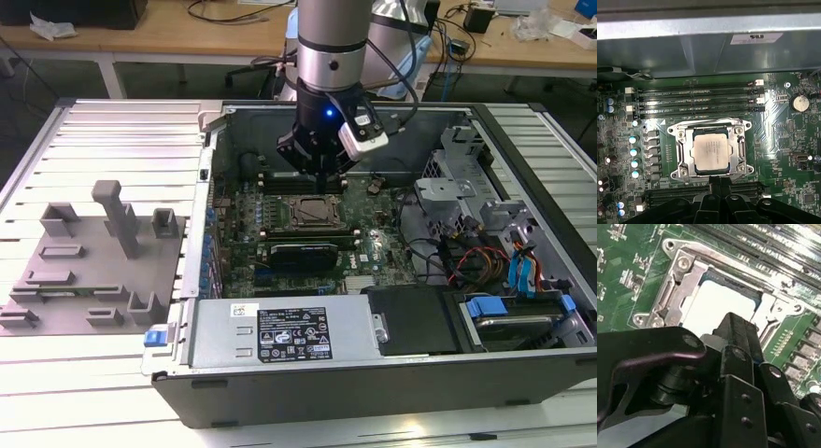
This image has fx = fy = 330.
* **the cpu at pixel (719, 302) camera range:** 22 cm
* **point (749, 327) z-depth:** 15 cm
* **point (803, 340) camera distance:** 24 cm
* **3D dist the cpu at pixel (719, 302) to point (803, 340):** 7 cm
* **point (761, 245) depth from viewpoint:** 21 cm
